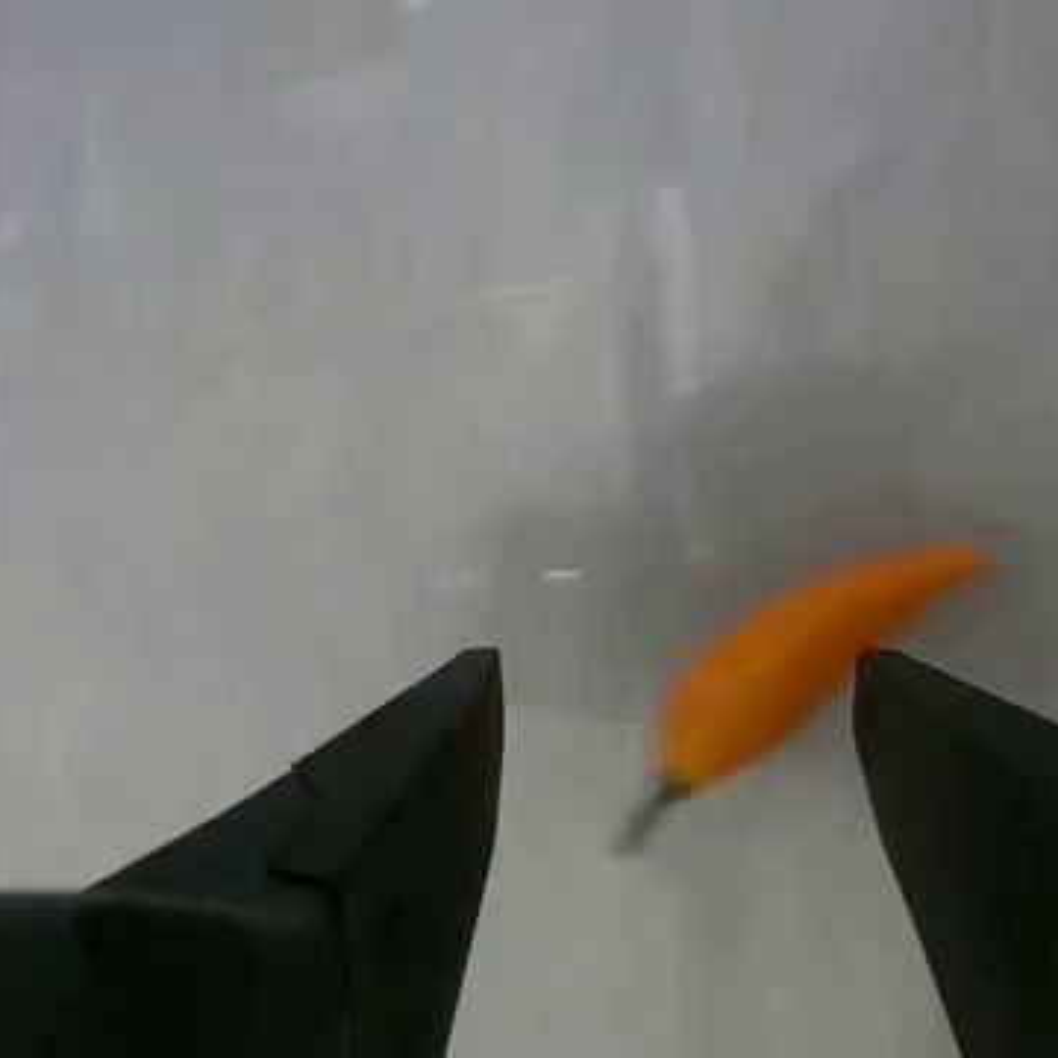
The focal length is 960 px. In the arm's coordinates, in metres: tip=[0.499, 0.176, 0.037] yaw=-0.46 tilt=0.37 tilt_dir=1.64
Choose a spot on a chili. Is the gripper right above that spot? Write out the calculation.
Chili: at (800, 662)
Spot straight below the gripper: (706, 676)
Error right in the image ≈ 0.012 m
Error up in the image ≈ 0.003 m
Image right, in the arm's axes = (cos(yaw), sin(yaw)) = (cos(-0.46), sin(-0.46)) = (0.896, -0.444)
Image up, in the arm's axes = (-sin(yaw), cos(yaw)) = (0.444, 0.896)
Move = error right × image right + error up × image up = 0.012 × (0.896, -0.444) + 0.003 × (0.444, 0.896) = (0.012, -0.003) m
New position = tip + move = (0.499, 0.176) + (0.012, -0.003) = (0.511, 0.173) m
Length of the move = √(0.012² + (-0.003)²) = 0.012 m
Lined up (within 0.02 m)? 0.012 < 0.02, so yes
